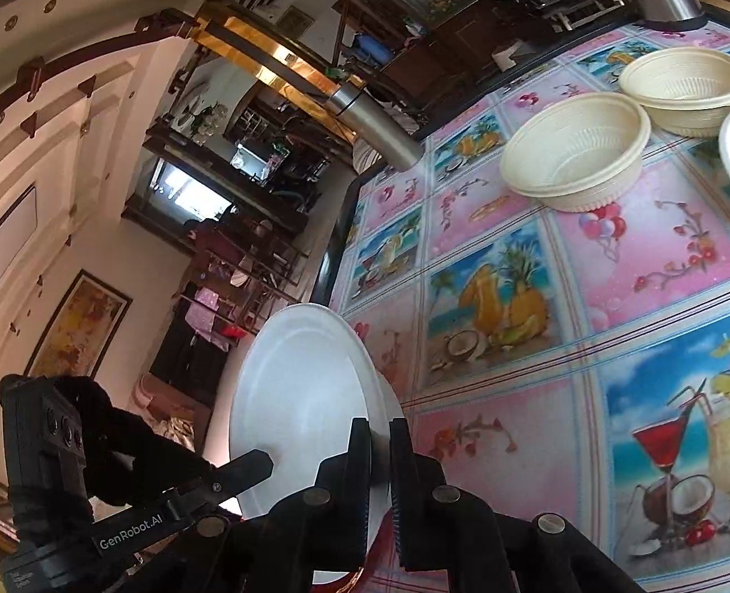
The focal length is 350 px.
I need to know: is point <541, 346> over 10cm from the camera?
yes
How far away does point <250, 442> sit from the point where this was shot? Tell me briefly.
The depth is 19.1cm.
Say which is nearer to the lens: point <516, 200> or point <512, 473>. Tell me briefly.
I'd say point <512, 473>.
In terms of distance to the camera, which is greater: point <257, 126> or point <149, 327>? Tell me briefly.
Point <257, 126> is further away.
Camera distance of point <232, 57>? Tell me briefly.
About 255.9cm from the camera.
Length of the straight line joining point <149, 327> and point <541, 346>? Tell me briefly.
Estimated: 498.4cm.
Measure how far point <512, 473> and point <250, 442> are from each other. Tell me briefly.
My estimate is 16.4cm.
Taking depth into account, what's the distance between point <516, 200> and point <232, 57>? Tell me briefly.
Roughly 348.5cm.
